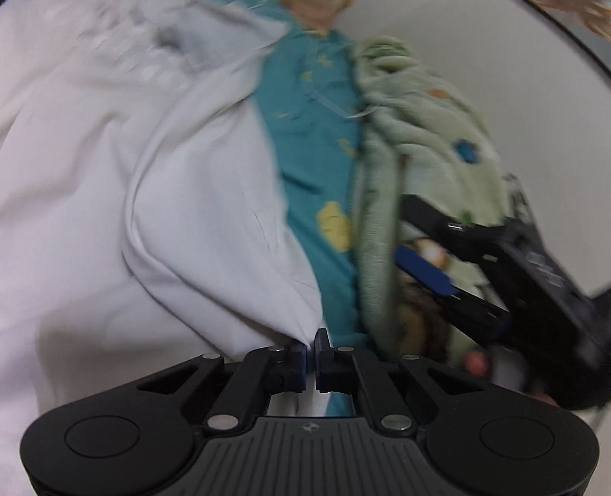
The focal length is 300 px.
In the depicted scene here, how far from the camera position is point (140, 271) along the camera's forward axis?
0.149 metres

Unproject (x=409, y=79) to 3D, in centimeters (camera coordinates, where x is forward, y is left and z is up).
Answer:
(55.1, -22.6, 37.7)

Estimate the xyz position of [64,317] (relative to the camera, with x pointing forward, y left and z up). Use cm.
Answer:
(12.2, 13.6, -3.6)

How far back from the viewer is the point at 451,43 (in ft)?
2.727

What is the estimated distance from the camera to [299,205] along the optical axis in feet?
1.142

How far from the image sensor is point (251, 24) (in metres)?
0.349

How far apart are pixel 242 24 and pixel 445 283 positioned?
1.432ft

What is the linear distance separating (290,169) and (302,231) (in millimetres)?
82

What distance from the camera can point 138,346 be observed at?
14.1 cm

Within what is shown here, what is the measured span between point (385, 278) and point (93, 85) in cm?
36.3

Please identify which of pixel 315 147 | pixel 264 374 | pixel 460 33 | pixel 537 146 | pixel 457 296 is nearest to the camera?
pixel 264 374

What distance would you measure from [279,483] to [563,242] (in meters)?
0.816

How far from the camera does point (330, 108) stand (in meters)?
0.546

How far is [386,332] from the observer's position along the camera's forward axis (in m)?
0.328

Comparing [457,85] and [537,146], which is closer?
[537,146]

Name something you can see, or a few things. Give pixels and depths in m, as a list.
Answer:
- green fleece blanket [427, 118]: 0.462 m
- teal sheet [312, 154]: 0.431 m
- white garment [108, 154]: 0.171 m

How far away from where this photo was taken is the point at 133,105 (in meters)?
0.193

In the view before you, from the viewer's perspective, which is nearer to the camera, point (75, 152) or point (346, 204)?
point (75, 152)
